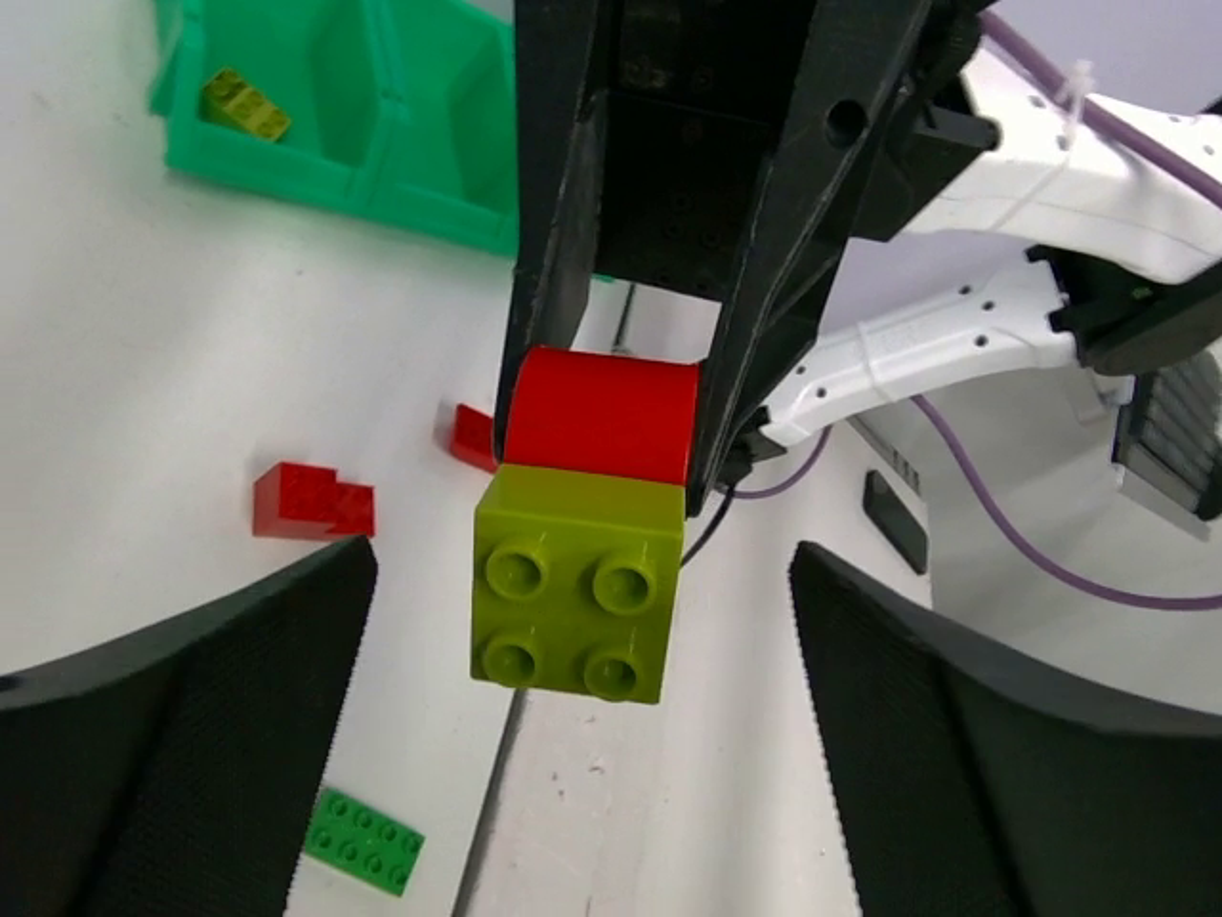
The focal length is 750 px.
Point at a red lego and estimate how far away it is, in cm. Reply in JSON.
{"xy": [592, 411], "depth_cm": 12.8}
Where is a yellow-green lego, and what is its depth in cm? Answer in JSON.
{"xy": [579, 553], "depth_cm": 11.2}
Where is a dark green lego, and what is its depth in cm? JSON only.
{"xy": [354, 839], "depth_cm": 38.4}
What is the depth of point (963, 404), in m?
1.075
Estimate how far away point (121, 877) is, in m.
0.076
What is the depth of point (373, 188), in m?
0.486
